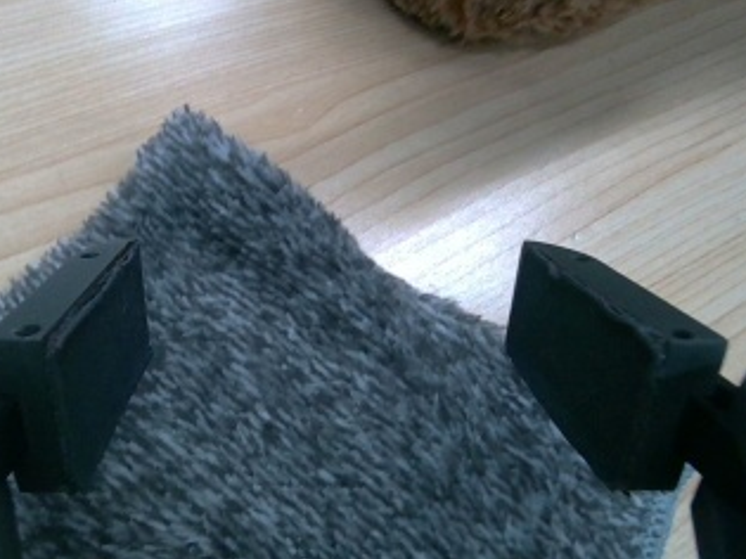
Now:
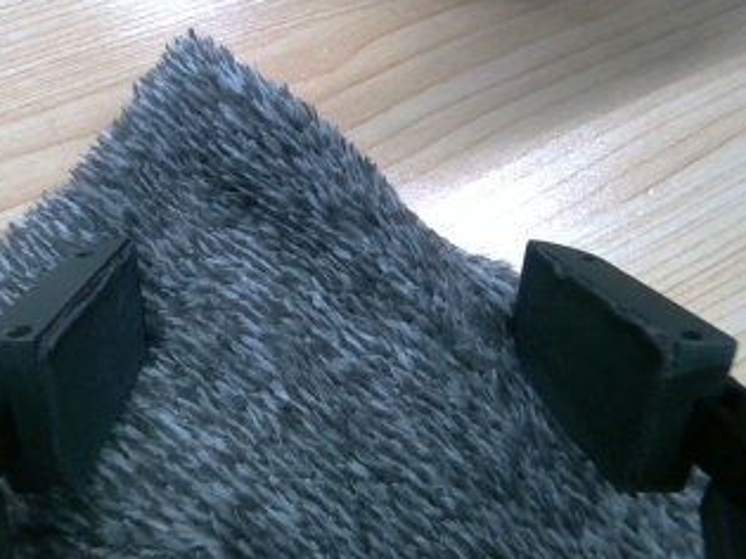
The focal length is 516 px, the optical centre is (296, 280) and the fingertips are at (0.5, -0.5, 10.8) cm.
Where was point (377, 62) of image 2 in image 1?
[345, 121]
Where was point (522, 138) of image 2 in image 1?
[468, 189]
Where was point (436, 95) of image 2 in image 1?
[395, 151]
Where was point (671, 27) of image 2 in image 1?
[597, 92]
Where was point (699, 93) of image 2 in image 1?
[620, 150]
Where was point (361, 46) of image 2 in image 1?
[331, 106]
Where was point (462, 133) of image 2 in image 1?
[417, 185]
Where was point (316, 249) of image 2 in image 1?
[290, 291]
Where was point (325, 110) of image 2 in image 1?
[299, 165]
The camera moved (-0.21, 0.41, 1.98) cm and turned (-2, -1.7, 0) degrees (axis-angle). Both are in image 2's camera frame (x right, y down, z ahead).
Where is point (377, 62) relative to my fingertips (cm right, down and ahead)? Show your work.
In image 1: (345, 121)
Lens distortion: small
Corrected for the turn = (345, 121) rotated by (2, 1.7, 0) degrees = (361, 100)
Parallax in y = 100 - 62 = 38 px
Pixels from centre = 100 - 280 = -180 px
Depth = (focal length * move down - pixels from centre * move ahead) / parallax = (516 * 0.41 - (-180) * 1.98) / 38 = (211.56 - (-356.4)) / 38 = 567.96 / 38 = 14.9 cm
Right of the camera = (x - centre x) * depth / focal length = (377 - 296) * 14.9 / 516 = 2.3 cm
Down from the camera = (y - centre y) * depth / focal length = (62 - 280) * 14.9 / 516 = -6.3 cm
From the fingertips = (right, down, depth) - fingertips = (2.3, -6.3, 14.9) - (0.5, -0.5, 10.8) = (1.8, -5.8, 4.1) cm
Between the fingers? no
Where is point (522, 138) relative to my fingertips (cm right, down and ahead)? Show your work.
In image 1: (468, 189)
Lens distortion: small
Corrected for the turn = (468, 189) rotated by (2, 1.7, 0) degrees = (486, 169)
Parallax in x = 486 - 522 = -36 px
Pixels from centre = 486 - 296 = 190 px
Depth = (focal length * move right - pixels from centre * move ahead) / parallax = (516 * (-0.21) - 190 * 1.98) / (-36) = (-108.36 - 376.2) / (-36) = -484.56 / (-36) = 13.5 cm
Right of the camera = (x - centre x) * depth / focal length = (522 - 296) * 13.5 / 516 = 5.9 cm
Down from the camera = (y - centre y) * depth / focal length = (138 - 280) * 13.5 / 516 = -3.7 cm
From the fingertips = (right, down, depth) - fingertips = (5.9, -3.7, 13.5) - (0.5, -0.5, 10.8) = (5.4, -3.2, 2.7) cm
Between the fingers? no
